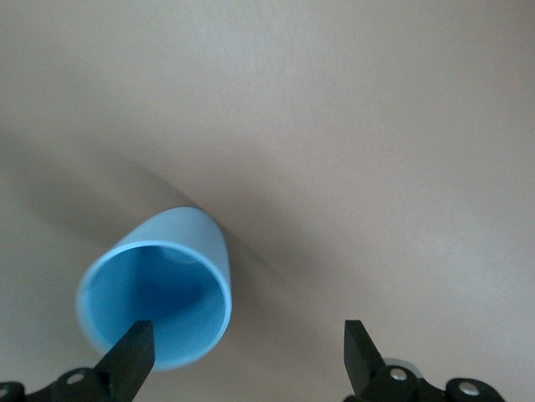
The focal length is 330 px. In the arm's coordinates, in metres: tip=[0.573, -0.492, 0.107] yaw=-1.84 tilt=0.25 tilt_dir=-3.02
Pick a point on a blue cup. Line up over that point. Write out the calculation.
Blue cup: at (164, 275)
Spot straight below the gripper: (244, 238)
Gap right in the image ≈ -0.065 m
Gap up in the image ≈ -0.022 m
Image right, in the arm's axes = (cos(yaw), sin(yaw)) = (cos(-1.84), sin(-1.84)) = (-0.266, -0.964)
Image up, in the arm's axes = (-sin(yaw), cos(yaw)) = (0.964, -0.266)
Move = gap right × image right + gap up × image up = -0.065 × (-0.266, -0.964) + (-0.022) × (0.964, -0.266) = (-0.004, 0.069) m
New position = tip + move = (0.573, -0.492) + (-0.004, 0.069) = (0.569, -0.423) m
Length of the move = √((-0.004)² + 0.069²) = 0.069 m
Lined up already (within 0.02 m)? 0.069 ≥ 0.02, so no
